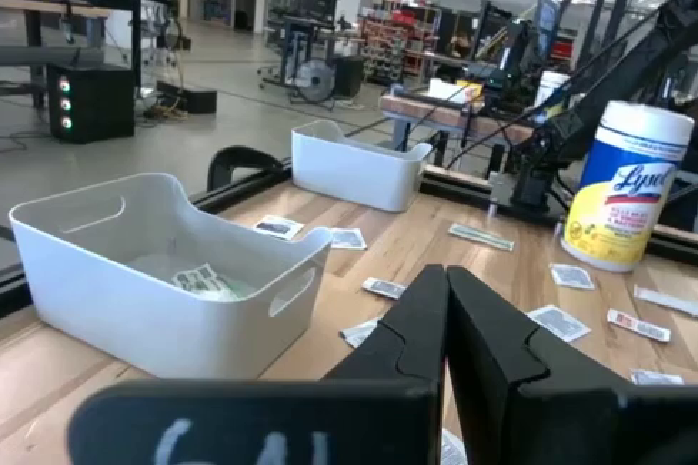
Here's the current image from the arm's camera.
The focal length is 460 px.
The left/right gap between the gripper fingers and the white bin at (109, 236) measures 0.264 m left.
Only counting the approach direction, the white bin at (109, 236) is forward of the fingertip plane by 0.261 m.
